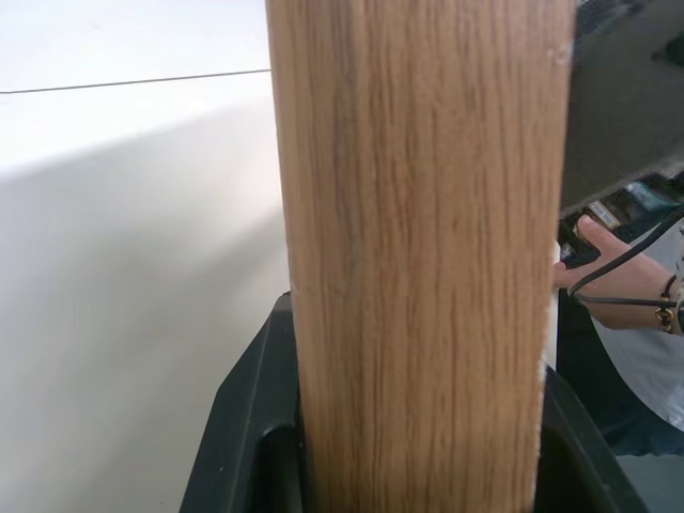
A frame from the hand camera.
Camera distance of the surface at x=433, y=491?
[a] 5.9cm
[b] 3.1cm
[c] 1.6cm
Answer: a
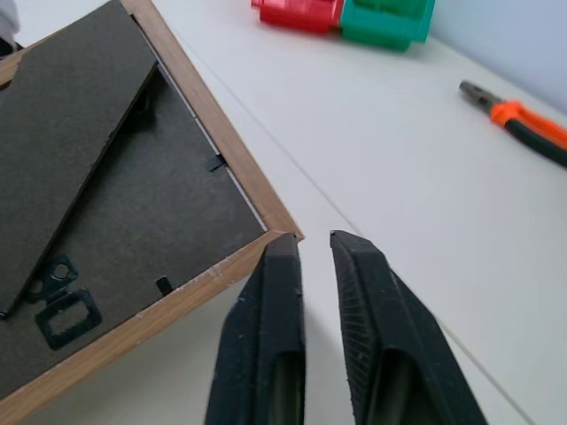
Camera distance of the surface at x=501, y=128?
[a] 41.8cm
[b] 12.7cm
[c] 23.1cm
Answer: a
